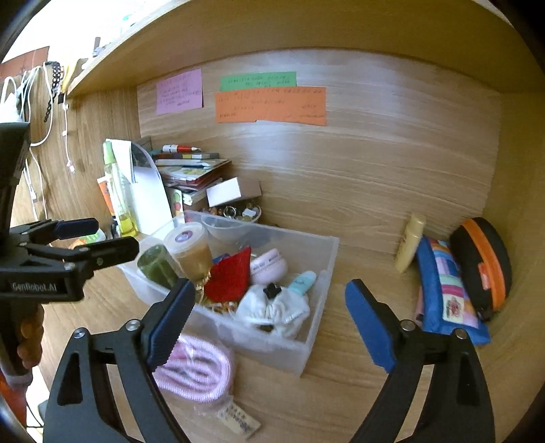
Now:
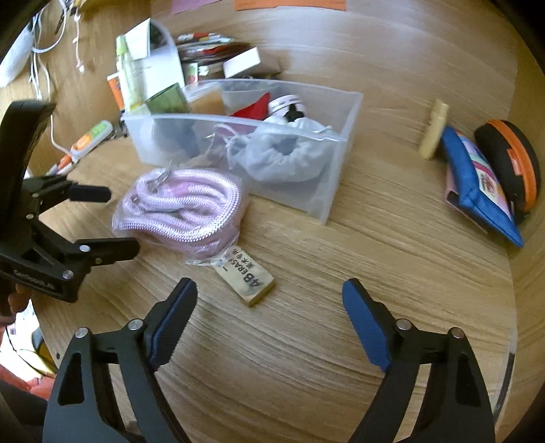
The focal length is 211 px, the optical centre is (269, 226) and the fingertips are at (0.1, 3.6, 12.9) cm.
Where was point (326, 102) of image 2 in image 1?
[305, 250]
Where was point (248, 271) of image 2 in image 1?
[242, 420]
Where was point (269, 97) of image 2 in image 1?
[250, 252]
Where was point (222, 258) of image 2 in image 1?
[223, 412]
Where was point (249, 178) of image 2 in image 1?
[237, 345]
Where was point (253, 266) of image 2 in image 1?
[246, 417]
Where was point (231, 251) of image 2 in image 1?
[229, 406]
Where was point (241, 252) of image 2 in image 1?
[236, 407]
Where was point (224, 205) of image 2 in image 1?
[220, 375]
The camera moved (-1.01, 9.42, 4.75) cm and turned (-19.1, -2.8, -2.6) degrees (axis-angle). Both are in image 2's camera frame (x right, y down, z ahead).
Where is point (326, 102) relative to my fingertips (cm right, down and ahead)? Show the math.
Same point in image 1: (305, 250)
Lens distortion: too large to triangulate
Depth by eye: about 22.8 cm
Right of the camera: about 7.3 cm
Down from the camera: about -15.7 cm
From the fingertips = (right, down, depth) - fingertips = (7.3, -15.7, 22.8) - (0.1, 3.6, 12.9) = (7.2, -19.3, 9.9) cm
Would the fingertips close on that exact spot? no
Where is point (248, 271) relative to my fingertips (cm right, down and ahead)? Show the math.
Same point in image 1: (242, 420)
Lens distortion: too large to triangulate
Depth by eye: about 13.1 cm
Right of the camera = (x - centre x) * depth / focal length = (248 - 269) * 13.1 / 211 = -1.3 cm
Down from the camera = (y - centre y) * depth / focal length = (271 - 226) * 13.1 / 211 = 2.8 cm
From the fingertips = (right, down, depth) - fingertips = (-1.3, 2.8, 13.1) - (0.1, 3.6, 12.9) = (-1.4, -0.8, 0.2) cm
Would the fingertips close on that exact spot? yes
